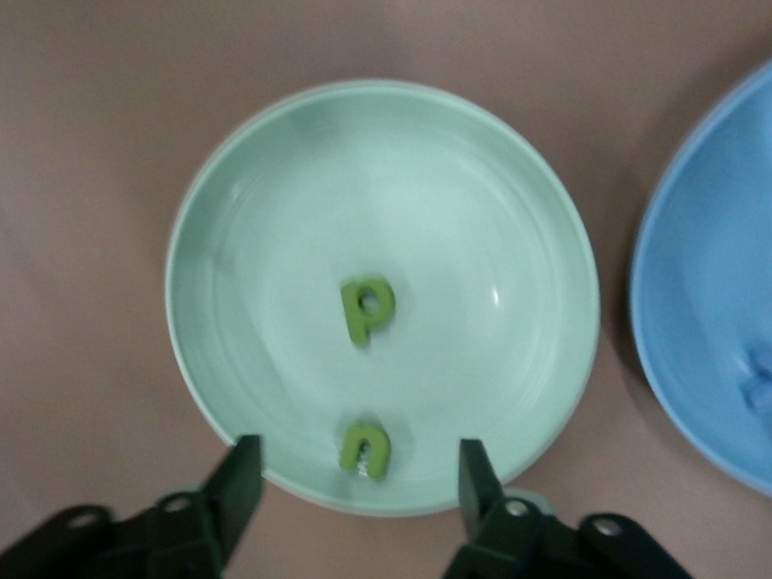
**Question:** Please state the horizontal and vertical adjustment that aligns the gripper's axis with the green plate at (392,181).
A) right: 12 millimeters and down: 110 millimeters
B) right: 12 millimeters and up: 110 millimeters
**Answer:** B

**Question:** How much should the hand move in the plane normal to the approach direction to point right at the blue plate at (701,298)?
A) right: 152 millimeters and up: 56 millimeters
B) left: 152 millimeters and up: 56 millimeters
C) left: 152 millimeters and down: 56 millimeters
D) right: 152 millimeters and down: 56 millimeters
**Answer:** A

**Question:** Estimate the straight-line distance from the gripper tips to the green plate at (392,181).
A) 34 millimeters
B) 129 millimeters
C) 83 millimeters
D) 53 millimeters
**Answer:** B

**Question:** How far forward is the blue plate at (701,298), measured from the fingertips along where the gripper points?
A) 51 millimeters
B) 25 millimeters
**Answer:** A

